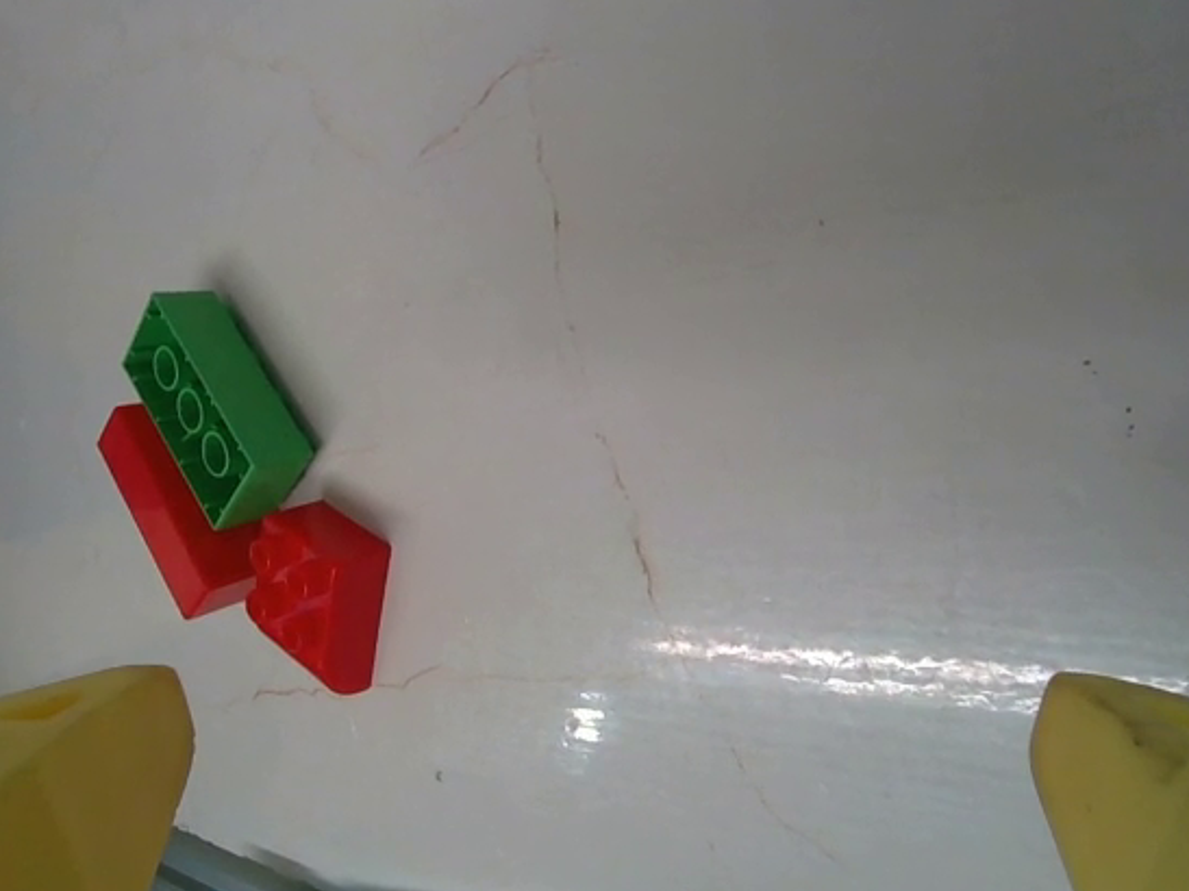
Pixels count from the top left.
The green brick — real length? A rough figure will do.
Answer: 70 millimetres
I want to know how far the green brick is from the camera. A rough figure will do.
Answer: 227 millimetres
